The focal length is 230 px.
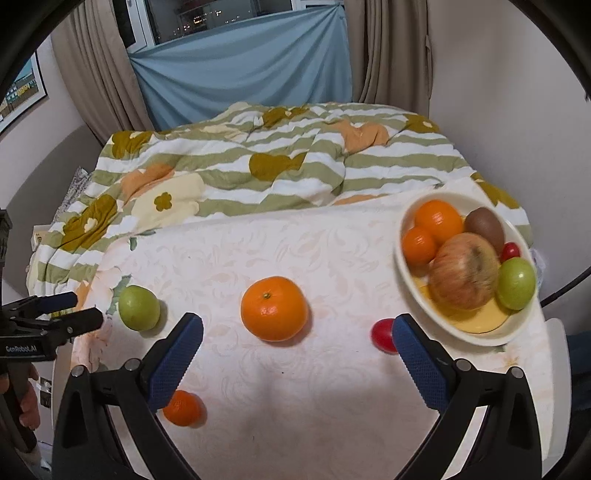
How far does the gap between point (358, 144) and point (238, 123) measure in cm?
56.0

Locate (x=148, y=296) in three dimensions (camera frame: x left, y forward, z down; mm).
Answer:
(159, 203, 47)

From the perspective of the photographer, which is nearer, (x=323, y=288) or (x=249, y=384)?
(x=249, y=384)

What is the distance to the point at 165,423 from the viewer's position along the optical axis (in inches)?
5.96

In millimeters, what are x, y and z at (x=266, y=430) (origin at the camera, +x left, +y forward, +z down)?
(25, 150, 154)

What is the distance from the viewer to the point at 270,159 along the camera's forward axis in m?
0.636

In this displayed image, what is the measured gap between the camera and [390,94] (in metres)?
1.021

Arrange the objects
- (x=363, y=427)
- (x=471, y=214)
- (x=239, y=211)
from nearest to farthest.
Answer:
(x=363, y=427), (x=471, y=214), (x=239, y=211)

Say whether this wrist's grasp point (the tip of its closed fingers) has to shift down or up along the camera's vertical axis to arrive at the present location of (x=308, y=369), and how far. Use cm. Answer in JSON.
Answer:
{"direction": "down", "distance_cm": 6.6}

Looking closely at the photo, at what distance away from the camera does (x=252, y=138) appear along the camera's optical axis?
2.822 ft

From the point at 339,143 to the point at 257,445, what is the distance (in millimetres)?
747

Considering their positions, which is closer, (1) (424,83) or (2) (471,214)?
(2) (471,214)

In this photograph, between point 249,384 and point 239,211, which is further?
point 239,211

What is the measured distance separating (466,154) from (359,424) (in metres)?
1.131

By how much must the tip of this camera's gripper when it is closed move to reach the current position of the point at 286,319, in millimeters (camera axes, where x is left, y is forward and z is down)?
(9, 44, 16)

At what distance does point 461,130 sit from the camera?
2.409 feet

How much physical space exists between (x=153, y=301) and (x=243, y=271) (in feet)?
0.359

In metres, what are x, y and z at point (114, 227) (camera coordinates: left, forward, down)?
(0.682, 0.646, -0.095)

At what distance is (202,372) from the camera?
18.6 centimetres

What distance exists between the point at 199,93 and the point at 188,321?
1.528m

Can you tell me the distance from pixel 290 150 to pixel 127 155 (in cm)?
74.4

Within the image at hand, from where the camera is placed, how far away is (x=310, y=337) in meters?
0.198

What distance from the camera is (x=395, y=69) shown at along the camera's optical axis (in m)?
0.871

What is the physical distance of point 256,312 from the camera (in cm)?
17.6

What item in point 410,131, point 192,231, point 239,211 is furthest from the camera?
point 410,131

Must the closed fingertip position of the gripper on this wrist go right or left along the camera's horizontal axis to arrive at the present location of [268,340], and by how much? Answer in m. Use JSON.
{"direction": "left", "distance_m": 0.025}

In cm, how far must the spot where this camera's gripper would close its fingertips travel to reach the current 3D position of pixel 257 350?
9.4
